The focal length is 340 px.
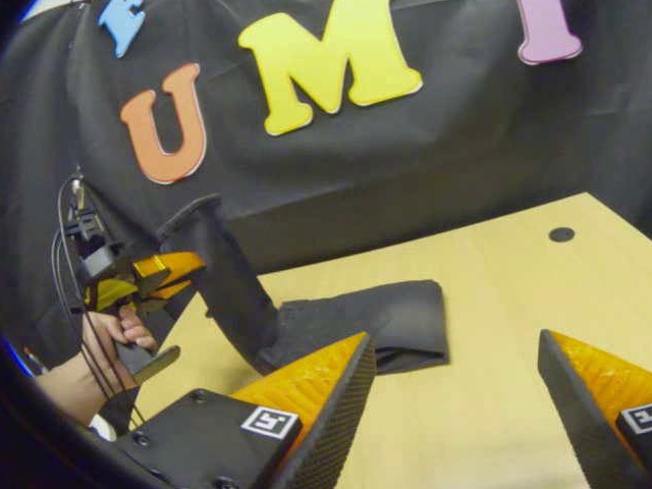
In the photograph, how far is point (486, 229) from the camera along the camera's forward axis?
66.4 cm

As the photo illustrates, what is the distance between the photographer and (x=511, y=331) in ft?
1.324

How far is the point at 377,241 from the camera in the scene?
799 mm

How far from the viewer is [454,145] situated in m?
0.606

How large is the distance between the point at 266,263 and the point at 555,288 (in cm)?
72.5

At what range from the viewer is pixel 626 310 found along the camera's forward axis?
12.07 inches

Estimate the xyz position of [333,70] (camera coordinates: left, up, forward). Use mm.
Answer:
(14, 402, 598)

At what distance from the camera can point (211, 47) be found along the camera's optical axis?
2.141 ft

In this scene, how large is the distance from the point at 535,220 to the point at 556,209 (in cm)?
6.9

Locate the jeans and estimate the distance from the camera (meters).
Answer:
(355, 325), 0.503 meters

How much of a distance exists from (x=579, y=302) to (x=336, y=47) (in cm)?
71.1

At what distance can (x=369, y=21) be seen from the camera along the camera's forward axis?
0.522 metres

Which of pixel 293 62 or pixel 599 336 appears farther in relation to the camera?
pixel 293 62

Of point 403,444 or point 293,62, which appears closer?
point 403,444

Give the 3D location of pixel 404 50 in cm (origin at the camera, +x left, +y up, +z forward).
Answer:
(-12.4, 43.8, 53.3)

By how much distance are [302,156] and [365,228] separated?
24.5cm

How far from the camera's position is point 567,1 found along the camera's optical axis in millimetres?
347
